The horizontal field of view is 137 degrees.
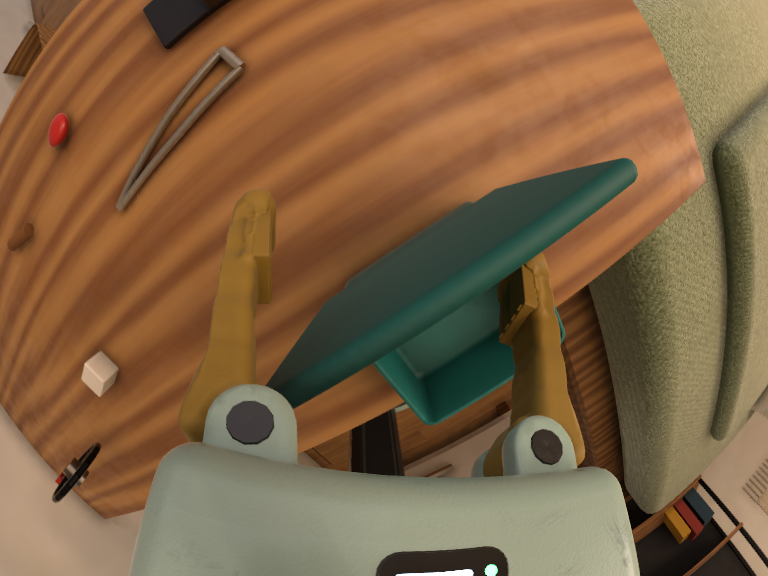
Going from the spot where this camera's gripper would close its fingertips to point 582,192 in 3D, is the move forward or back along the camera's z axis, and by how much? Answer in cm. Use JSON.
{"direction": "back", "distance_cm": 6.7}

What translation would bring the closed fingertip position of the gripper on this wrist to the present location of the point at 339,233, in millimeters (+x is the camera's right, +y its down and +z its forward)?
(-41, -25, 119)

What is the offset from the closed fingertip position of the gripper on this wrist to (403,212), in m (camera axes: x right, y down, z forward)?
(0.010, -0.041, 0.117)

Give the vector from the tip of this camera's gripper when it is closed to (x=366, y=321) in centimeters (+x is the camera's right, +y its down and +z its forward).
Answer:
(-1.0, 2.8, -4.9)

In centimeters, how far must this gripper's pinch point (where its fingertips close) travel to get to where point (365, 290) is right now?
2.4

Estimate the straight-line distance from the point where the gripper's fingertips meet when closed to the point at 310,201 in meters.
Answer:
0.136

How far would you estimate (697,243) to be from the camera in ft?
1.427

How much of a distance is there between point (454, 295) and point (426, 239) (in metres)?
0.093

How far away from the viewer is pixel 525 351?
0.100m

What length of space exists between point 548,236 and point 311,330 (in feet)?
0.315

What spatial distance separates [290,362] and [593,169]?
0.110 m

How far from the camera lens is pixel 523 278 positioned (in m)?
0.116

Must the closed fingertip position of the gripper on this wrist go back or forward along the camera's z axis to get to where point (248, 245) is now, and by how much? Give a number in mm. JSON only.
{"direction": "back", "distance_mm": 39}

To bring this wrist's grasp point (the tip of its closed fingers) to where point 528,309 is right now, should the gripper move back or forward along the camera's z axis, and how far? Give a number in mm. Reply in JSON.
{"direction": "back", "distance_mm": 29}

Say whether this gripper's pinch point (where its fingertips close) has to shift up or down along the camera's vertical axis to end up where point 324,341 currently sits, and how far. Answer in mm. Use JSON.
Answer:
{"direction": "down", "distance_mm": 35}

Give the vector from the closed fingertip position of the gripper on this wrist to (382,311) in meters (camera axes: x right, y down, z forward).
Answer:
(-0.006, 0.025, -0.050)

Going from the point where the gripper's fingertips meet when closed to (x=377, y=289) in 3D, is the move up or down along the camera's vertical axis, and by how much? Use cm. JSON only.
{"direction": "down", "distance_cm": 2.0}

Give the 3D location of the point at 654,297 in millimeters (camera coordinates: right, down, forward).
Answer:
(542, 19, 486)

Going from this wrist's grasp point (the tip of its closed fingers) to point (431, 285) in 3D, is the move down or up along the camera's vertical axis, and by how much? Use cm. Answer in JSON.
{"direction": "down", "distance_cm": 1.8}

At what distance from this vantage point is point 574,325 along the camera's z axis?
2.652ft
